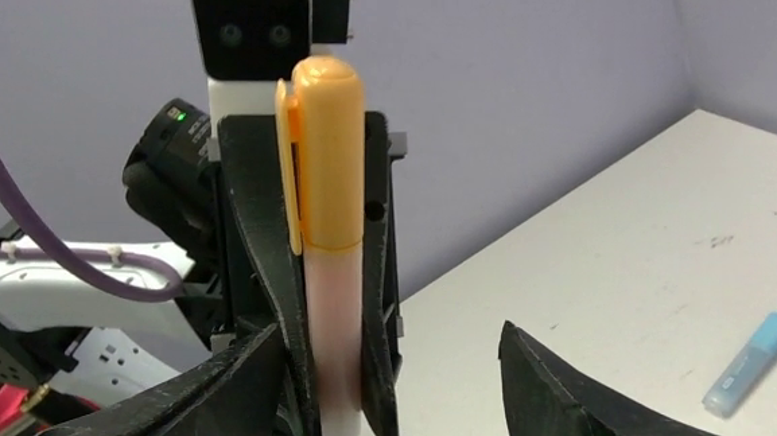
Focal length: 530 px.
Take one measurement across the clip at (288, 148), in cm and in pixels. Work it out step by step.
Physical size ≈ 4.0 cm
Edge pixels: (285, 86), (295, 254)
Size in the image = sqrt((295 - 285)^2 + (254 - 86)^2) = 168 px
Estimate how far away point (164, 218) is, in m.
0.277
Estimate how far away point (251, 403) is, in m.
0.119
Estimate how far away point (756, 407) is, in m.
0.472
